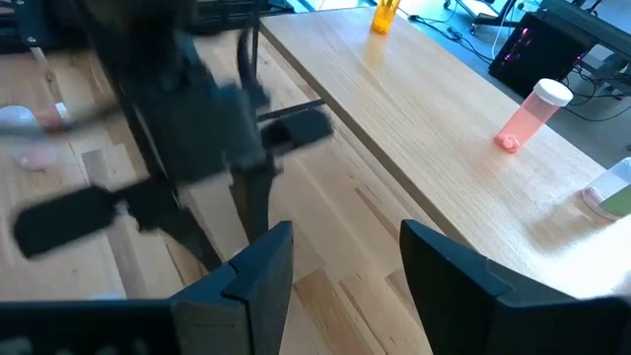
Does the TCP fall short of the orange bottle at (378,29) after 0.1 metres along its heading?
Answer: yes
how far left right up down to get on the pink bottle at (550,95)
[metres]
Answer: 0.16 metres right and 0.03 metres up should do it.
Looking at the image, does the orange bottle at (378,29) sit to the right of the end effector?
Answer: yes
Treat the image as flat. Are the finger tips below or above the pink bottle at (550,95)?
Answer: The finger tips appear below the pink bottle at (550,95) in the image.
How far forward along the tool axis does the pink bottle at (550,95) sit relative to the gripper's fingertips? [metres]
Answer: 0.15 metres in the pointing direction.
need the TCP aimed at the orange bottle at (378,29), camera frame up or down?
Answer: It has to go up to point at the orange bottle at (378,29).
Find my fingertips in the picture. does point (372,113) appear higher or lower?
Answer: Point (372,113) is higher in the picture.
